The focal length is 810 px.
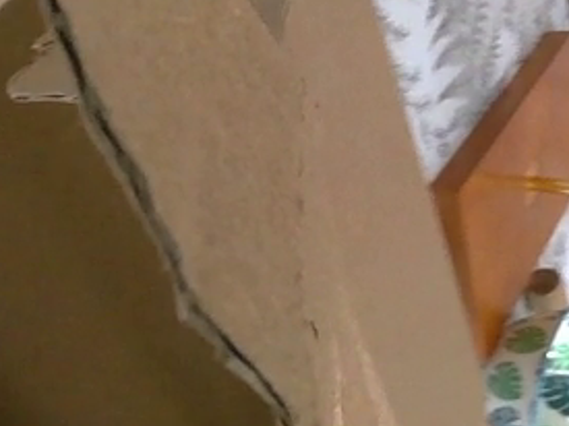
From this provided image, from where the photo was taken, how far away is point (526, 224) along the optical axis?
0.51 m

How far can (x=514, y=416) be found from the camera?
451mm

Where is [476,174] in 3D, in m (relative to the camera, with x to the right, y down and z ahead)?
(0.104, -0.021, 0.433)

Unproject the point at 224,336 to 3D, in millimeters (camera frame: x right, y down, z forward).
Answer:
(-5, 10, 67)

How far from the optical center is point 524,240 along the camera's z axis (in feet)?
1.68

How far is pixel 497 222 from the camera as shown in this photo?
0.47 metres

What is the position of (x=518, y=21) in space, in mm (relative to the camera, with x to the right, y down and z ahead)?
(149, -122, 508)

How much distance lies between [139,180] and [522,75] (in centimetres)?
48.0

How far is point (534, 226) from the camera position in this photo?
1.720 ft

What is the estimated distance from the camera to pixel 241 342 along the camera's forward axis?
68mm

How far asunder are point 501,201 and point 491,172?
0.086ft

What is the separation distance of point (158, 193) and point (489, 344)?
0.43m

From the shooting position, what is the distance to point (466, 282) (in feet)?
1.46

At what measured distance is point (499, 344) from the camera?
481 millimetres

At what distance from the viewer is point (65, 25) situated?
0.06 metres

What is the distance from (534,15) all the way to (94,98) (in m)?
0.52
